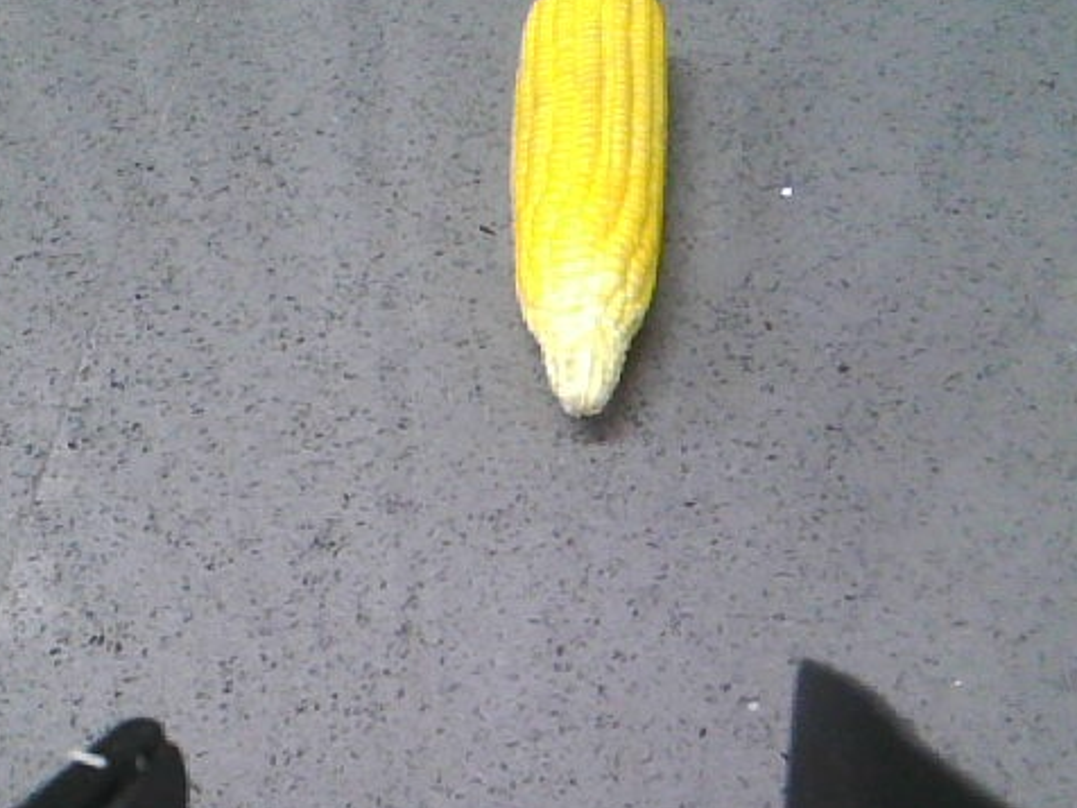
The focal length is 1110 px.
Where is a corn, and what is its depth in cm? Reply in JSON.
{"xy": [591, 173], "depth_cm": 33.2}
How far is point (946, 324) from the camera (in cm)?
35.6
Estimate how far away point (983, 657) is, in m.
0.29
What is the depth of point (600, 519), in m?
0.32
